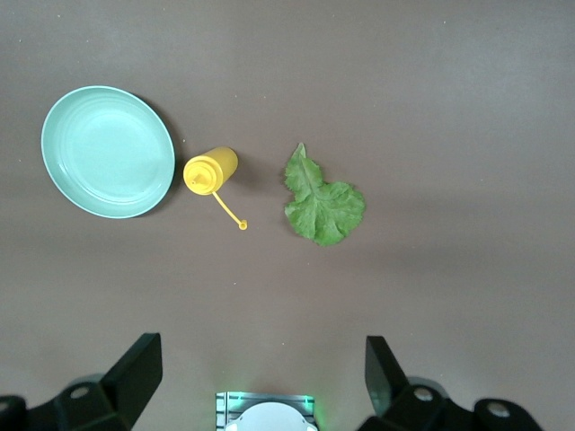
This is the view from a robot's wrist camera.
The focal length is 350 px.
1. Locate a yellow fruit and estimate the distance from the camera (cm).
Yellow fruit not visible.
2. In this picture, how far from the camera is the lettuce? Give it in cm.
55.7
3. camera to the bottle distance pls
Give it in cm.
39.8
